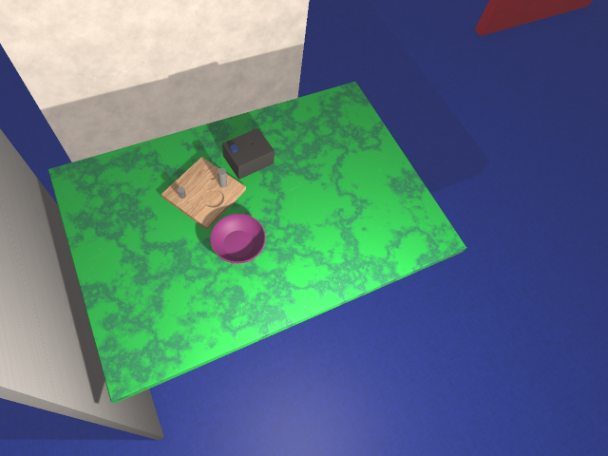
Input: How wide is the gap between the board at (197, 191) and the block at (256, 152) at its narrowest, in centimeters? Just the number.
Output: 1.2
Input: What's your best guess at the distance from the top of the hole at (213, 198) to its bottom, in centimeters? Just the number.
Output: 0.6
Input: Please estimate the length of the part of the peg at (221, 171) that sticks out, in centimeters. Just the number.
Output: 5.7
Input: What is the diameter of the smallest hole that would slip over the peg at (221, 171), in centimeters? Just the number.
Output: 2.0
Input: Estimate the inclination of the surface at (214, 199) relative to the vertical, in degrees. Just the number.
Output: 89
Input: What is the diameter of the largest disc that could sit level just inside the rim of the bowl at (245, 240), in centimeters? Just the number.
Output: 12.2
